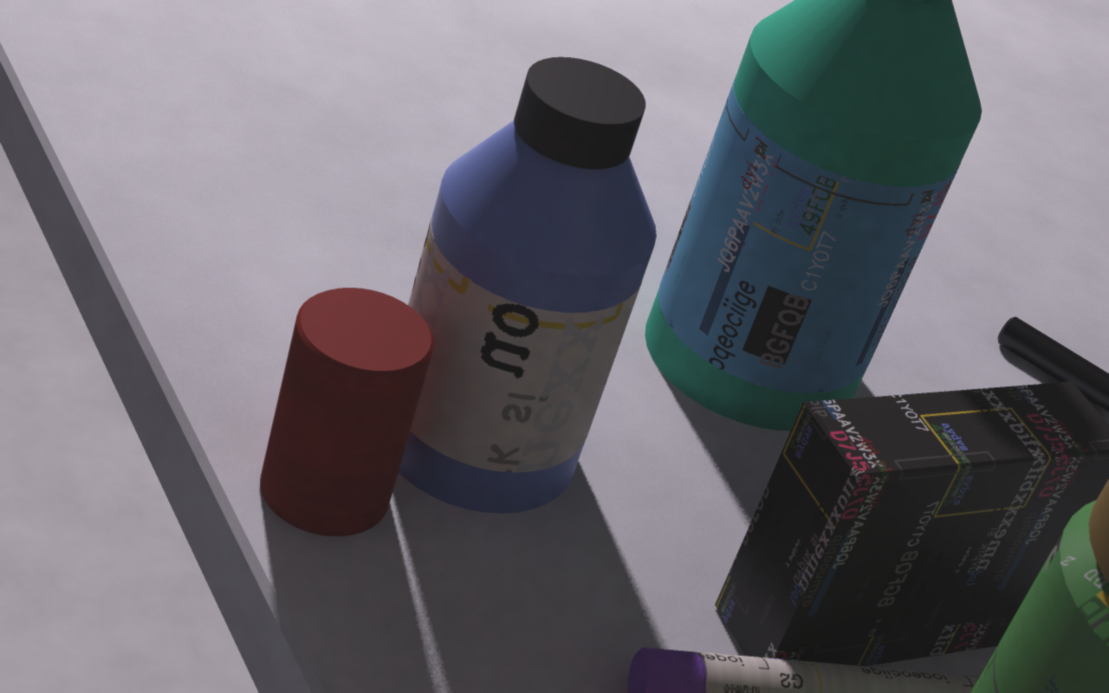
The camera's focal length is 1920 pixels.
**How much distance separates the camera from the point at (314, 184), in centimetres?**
61.3 cm

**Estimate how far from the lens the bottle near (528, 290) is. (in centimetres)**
46.8 cm

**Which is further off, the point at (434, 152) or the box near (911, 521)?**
the point at (434, 152)

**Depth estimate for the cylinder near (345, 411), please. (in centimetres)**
46.3 cm

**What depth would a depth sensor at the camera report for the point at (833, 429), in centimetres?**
45.7 cm

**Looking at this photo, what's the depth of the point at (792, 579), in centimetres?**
47.2 cm

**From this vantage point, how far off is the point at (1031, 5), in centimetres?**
88.1 cm

